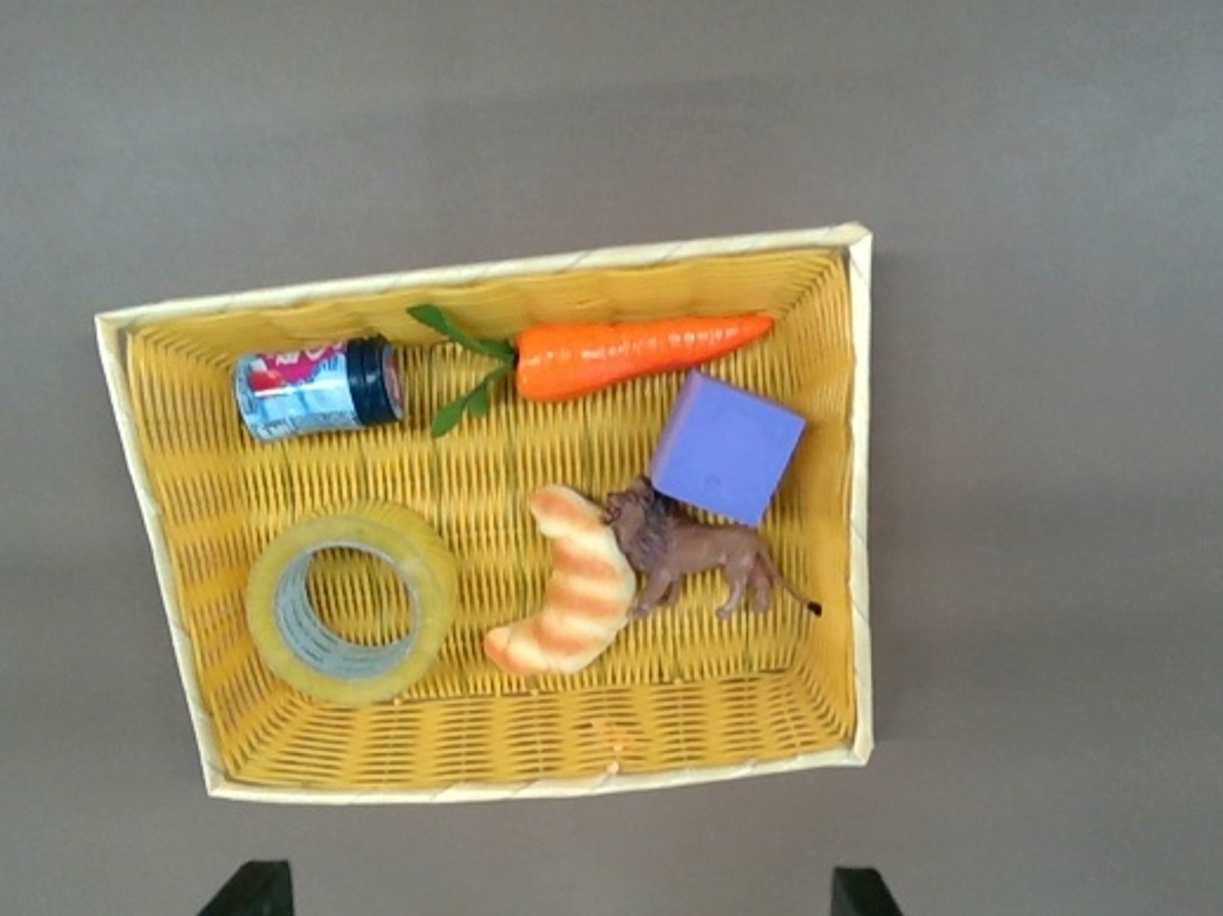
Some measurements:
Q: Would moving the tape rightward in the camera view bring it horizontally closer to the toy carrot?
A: Yes.
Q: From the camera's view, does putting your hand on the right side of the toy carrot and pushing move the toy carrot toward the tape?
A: Yes.
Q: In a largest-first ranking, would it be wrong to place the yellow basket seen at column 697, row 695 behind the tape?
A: Yes.
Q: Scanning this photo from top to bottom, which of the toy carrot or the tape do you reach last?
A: The tape.
